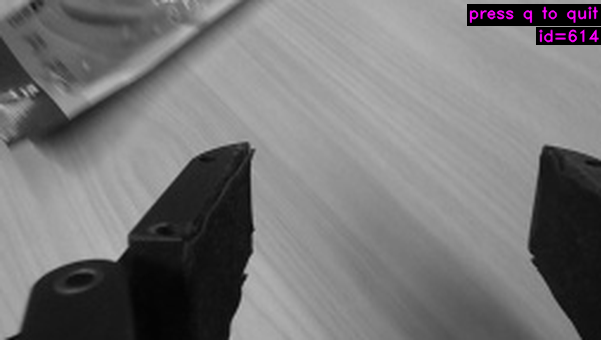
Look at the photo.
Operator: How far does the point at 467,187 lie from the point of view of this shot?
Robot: 144 millimeters
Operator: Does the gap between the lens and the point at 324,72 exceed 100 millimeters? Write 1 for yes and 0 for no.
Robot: 1
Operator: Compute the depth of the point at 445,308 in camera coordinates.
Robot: 134 millimeters
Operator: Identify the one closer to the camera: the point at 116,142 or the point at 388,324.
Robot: the point at 388,324
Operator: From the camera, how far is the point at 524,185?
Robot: 139 millimeters
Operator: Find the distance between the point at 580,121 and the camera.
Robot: 141 millimeters
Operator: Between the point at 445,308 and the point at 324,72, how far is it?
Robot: 87 millimeters
